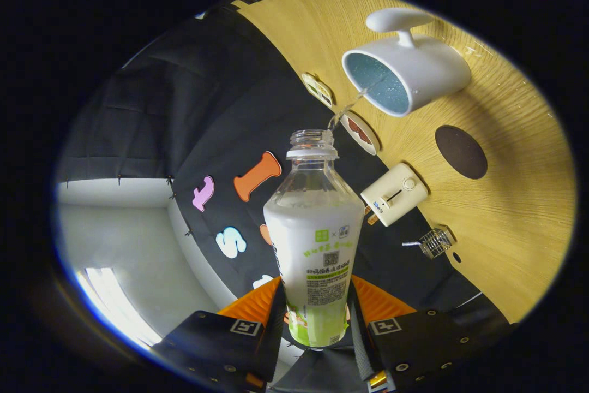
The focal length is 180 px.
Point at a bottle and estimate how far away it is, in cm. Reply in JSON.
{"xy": [313, 208], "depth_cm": 8.2}
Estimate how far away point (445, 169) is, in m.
0.242
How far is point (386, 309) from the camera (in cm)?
8.1
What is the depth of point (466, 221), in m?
0.275
